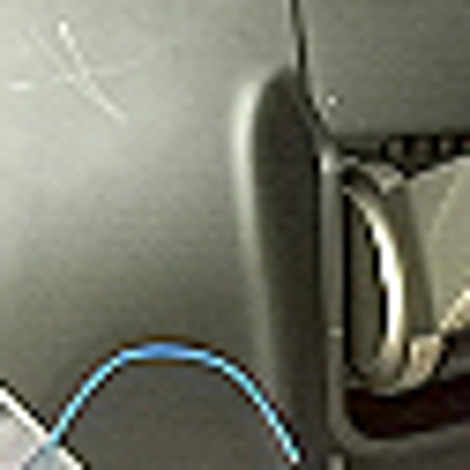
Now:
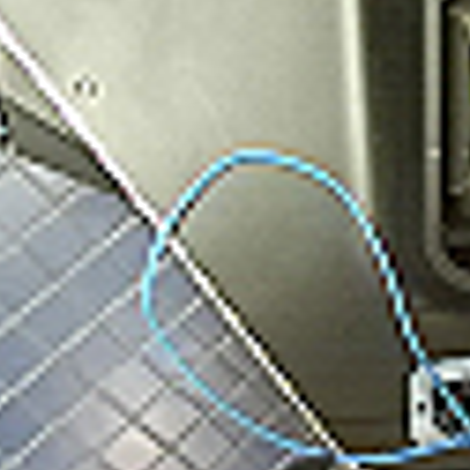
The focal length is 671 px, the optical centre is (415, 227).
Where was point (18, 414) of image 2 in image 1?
out of view
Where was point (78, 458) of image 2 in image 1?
out of view
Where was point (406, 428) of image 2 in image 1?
out of view
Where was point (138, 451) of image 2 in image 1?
out of view
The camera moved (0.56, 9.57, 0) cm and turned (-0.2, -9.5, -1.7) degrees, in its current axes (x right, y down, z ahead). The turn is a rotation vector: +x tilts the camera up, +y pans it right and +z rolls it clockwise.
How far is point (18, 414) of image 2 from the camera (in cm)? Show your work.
In image 1: out of view, so can't triangulate
Depth by eye: about 63.1 cm
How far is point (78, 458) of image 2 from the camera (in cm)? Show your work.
In image 1: out of view, so can't triangulate
Depth by eye: about 65.6 cm
